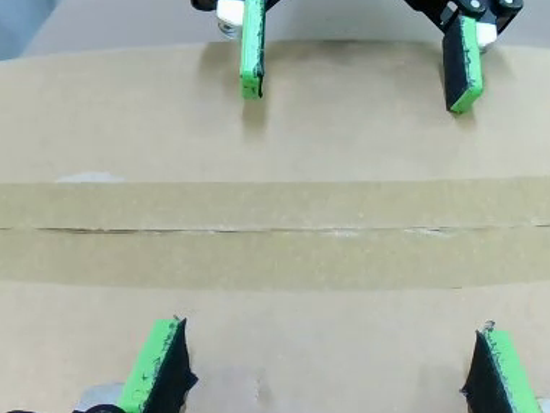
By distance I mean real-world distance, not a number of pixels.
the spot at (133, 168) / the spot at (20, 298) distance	7 cm
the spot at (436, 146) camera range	21 cm
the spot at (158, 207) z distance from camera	19 cm
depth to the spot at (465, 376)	15 cm
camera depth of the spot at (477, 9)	21 cm
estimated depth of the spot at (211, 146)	21 cm
